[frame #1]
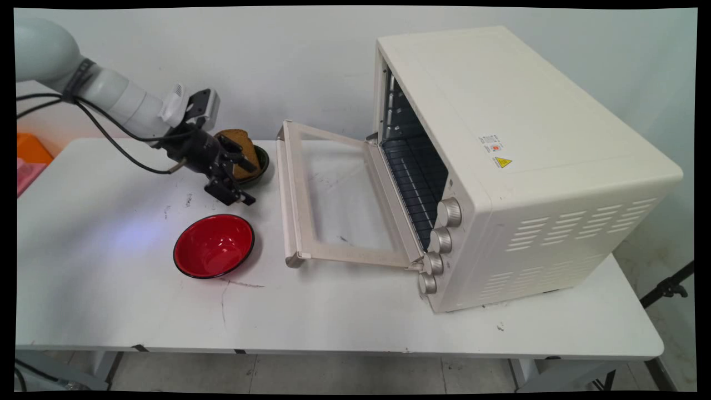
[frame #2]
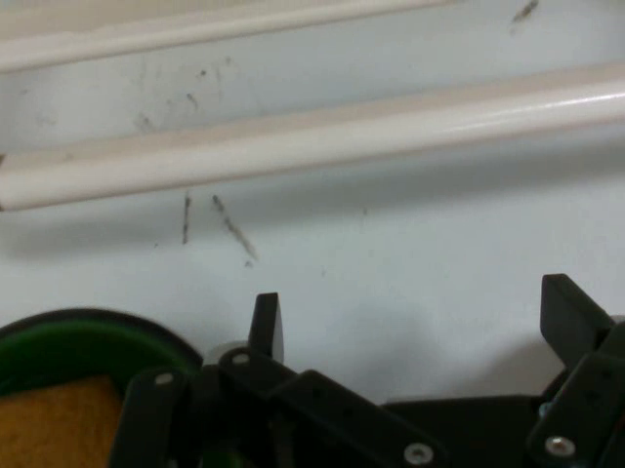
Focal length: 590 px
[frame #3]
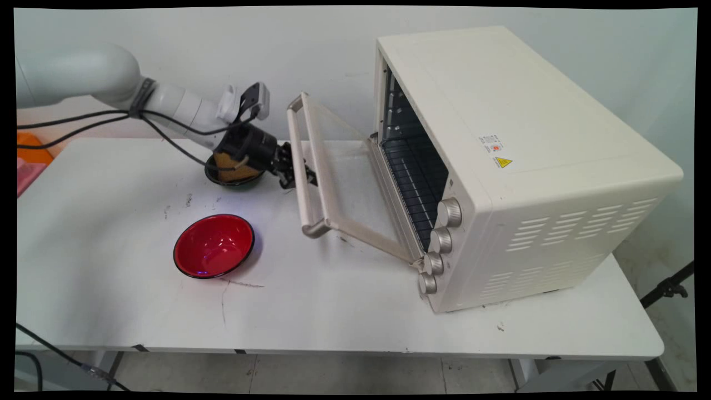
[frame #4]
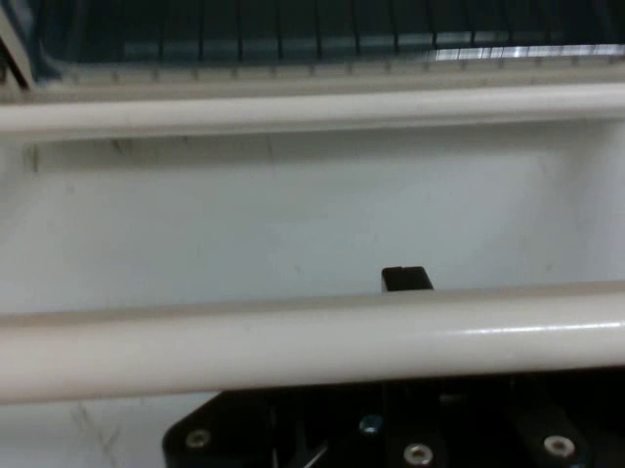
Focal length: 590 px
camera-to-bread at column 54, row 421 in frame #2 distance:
22.3 cm
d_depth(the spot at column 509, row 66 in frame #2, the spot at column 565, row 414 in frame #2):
18.9 cm
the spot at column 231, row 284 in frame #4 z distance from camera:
32.9 cm
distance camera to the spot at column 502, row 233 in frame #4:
34.4 cm
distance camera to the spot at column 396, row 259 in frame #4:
33.6 cm
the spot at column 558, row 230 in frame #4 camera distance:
34.6 cm
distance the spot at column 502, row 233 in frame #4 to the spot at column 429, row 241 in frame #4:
4.3 cm
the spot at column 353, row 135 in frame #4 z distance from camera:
36.0 cm
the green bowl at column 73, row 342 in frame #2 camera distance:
21.8 cm
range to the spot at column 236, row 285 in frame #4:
32.9 cm
